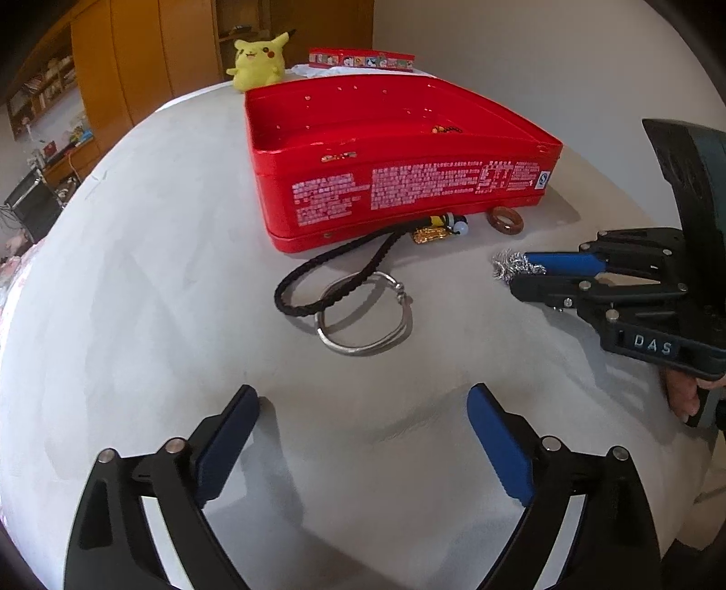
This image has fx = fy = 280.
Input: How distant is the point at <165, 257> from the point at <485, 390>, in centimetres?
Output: 20.9 cm or so.
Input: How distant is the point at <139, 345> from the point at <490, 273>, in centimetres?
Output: 21.4 cm or so.
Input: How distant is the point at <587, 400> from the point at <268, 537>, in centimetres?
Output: 16.9 cm or so.
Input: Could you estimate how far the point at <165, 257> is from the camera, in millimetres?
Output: Its depth is about 159 mm.
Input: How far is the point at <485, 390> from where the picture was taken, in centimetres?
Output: It's roughly 9.9 cm from the lens.
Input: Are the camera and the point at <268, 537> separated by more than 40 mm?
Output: yes
